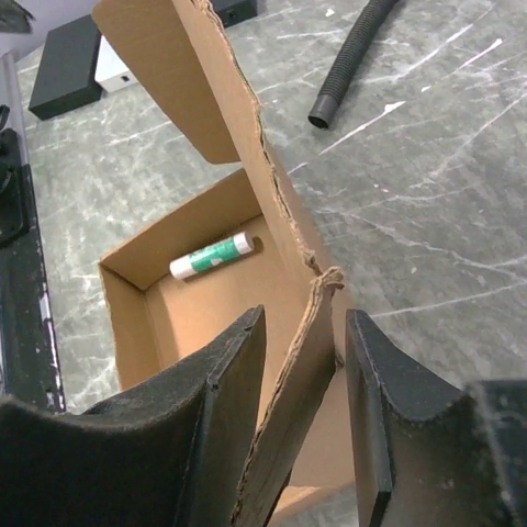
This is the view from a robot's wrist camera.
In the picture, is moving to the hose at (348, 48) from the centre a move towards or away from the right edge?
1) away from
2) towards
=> 2
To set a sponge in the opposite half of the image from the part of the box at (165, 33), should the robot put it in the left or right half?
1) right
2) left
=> 1
